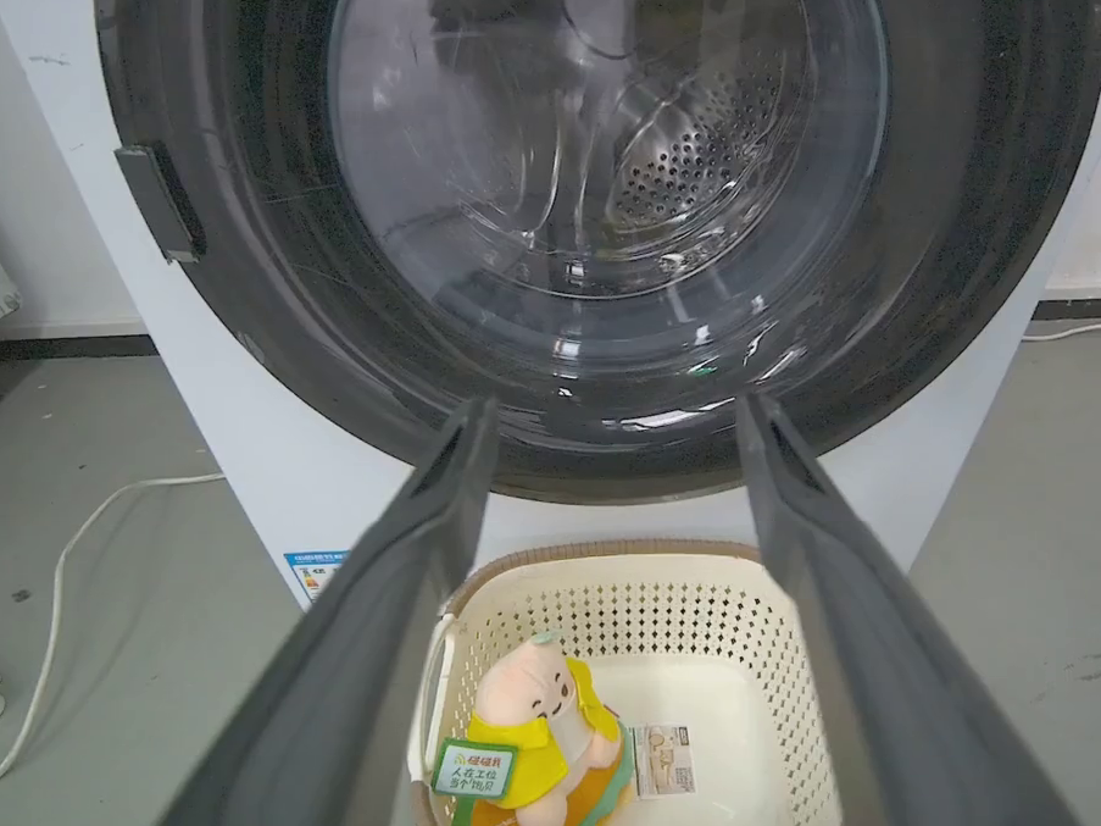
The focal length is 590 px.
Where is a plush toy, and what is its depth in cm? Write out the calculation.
Location: (541, 713)
Opposite edges: (498, 661), (573, 791)
Span in the image = √((573 − 498)² + (791 − 661)²) = 150 px
Real span ≈ 10.5 cm
Depth = focal length × real span / span in the image = 590 × 10.5 / 150 = 41.3 cm
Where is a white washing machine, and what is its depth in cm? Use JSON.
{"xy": [612, 188], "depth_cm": 39.2}
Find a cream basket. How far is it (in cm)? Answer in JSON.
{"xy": [666, 609], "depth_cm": 54.6}
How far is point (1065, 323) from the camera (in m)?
1.040
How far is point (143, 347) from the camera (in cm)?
100.8
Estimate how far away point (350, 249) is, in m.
0.349
